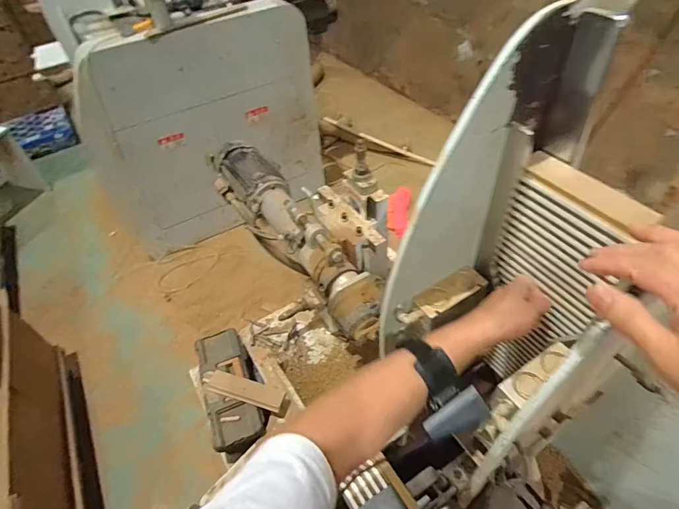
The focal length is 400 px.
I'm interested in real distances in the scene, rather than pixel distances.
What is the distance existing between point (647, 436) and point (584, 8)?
1.801 ft

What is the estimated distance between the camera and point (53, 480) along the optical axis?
120.3 centimetres

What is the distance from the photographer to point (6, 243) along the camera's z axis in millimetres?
2161

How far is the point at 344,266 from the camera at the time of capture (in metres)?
0.785

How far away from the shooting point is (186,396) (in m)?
1.660

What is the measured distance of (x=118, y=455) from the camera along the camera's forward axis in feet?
4.816

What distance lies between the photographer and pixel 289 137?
1.948 m

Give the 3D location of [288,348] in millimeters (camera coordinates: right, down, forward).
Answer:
(-124, 227, 970)

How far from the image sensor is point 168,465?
1.499 m

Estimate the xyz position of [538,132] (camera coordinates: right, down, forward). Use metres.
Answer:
(0.224, -0.137, 0.452)

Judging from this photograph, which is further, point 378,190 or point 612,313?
point 378,190

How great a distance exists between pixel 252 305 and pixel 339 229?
40.90 inches

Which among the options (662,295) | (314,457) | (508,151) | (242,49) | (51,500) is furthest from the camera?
(242,49)

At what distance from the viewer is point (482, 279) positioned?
1.747 feet

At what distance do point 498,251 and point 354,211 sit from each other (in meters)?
0.378

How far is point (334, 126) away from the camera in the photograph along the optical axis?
7.910 ft

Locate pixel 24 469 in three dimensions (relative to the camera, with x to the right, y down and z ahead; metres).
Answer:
(-0.952, 0.650, 1.210)

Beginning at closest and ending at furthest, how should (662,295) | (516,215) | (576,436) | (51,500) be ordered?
(662,295), (516,215), (576,436), (51,500)

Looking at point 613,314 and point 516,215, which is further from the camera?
point 516,215

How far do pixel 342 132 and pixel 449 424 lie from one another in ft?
7.374

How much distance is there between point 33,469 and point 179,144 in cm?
123.9

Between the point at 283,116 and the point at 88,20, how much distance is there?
109.0 cm
